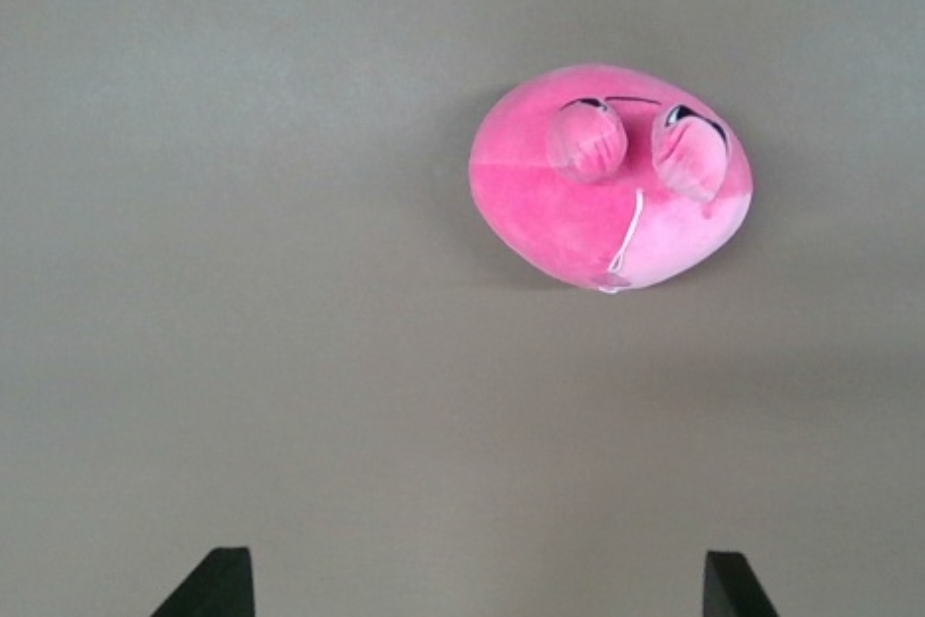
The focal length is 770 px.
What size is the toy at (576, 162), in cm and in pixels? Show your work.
Real span ≈ 17.8 cm
Endpoints: (487, 118), (727, 238)
Apparent span = √((727 − 487)² + (238 − 118)²) = 268 px
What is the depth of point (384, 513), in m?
0.663
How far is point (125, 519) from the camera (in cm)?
67.1
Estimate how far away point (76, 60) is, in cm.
59.5
